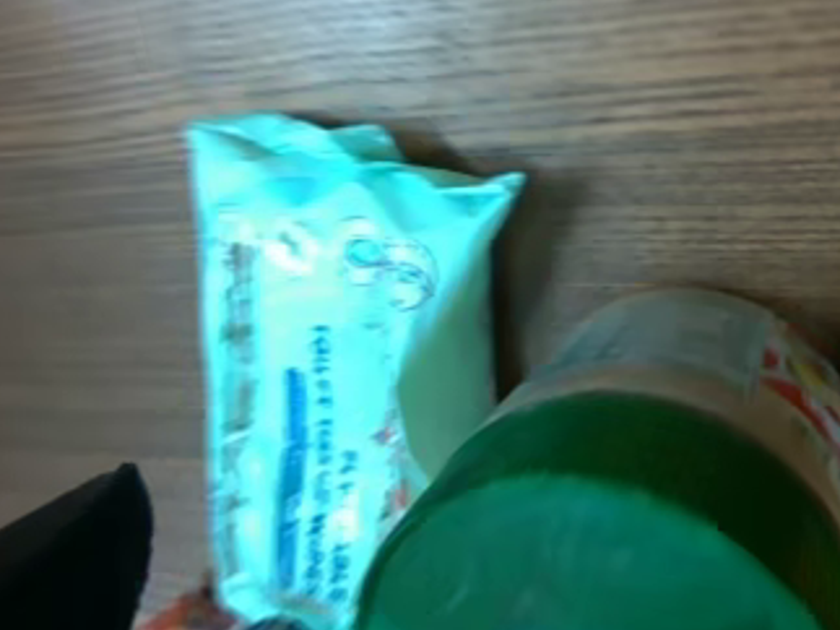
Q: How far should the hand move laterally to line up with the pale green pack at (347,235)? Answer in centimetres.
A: left by 3.9
